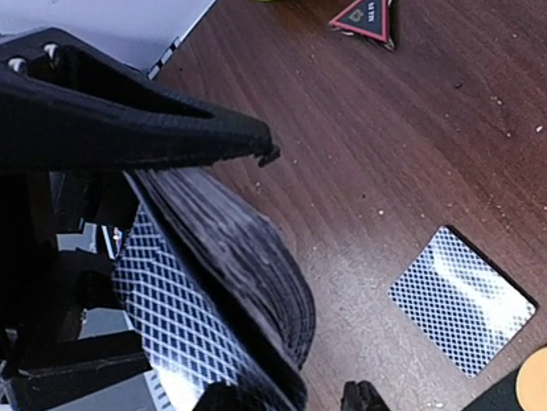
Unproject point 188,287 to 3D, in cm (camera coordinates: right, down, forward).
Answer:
(-1.9, 1.8, 9.8)

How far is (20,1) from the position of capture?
0.451 meters

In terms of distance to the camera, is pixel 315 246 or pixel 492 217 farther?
pixel 315 246

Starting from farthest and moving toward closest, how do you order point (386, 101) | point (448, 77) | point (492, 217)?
1. point (386, 101)
2. point (448, 77)
3. point (492, 217)

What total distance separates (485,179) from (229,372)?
24.2 cm

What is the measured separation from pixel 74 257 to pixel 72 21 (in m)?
0.469

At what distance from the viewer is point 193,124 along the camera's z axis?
10.0 centimetres

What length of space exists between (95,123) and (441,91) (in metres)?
0.274

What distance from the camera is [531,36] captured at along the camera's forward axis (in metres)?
0.260

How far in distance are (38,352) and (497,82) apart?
301mm

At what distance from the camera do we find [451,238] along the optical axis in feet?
0.913

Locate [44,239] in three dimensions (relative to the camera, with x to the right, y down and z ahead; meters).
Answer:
(-0.081, 0.014, 0.146)

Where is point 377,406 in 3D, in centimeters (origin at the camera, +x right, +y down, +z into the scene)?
(2.0, 4.0, 8.1)

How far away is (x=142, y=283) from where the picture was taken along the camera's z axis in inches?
4.54

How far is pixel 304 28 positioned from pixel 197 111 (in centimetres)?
31.7

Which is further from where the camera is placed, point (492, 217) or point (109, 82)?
point (492, 217)

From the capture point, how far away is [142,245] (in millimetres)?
119

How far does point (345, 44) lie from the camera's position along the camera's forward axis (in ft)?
1.185

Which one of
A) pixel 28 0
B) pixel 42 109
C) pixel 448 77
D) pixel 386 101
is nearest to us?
pixel 42 109

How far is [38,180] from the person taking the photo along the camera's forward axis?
0.448 ft

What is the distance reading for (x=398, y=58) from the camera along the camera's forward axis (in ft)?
1.073

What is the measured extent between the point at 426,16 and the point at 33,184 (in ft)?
0.998

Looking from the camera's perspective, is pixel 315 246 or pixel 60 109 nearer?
pixel 60 109
